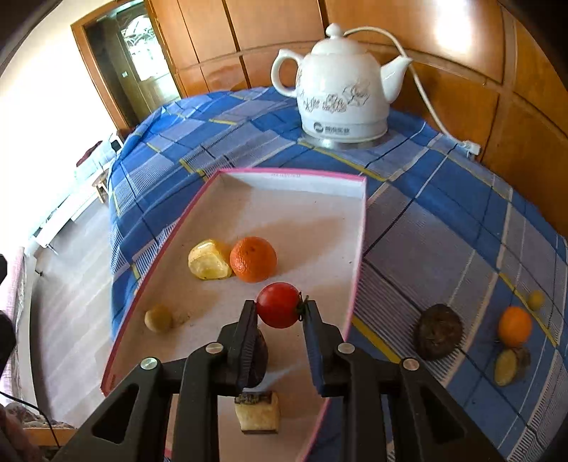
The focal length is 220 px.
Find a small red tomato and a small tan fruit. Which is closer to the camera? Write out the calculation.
Small red tomato: at (279, 304), depth ≈ 11.0 cm
Small tan fruit: at (159, 318), depth ≈ 16.8 cm
Depths: 11.0 < 16.8
Closer: small red tomato
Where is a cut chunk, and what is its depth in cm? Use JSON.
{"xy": [257, 412], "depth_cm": 10.7}
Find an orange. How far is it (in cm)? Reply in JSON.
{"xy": [253, 259], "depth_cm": 17.3}
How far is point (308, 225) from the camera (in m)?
0.22
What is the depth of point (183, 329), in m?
0.18
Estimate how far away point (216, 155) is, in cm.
34.4
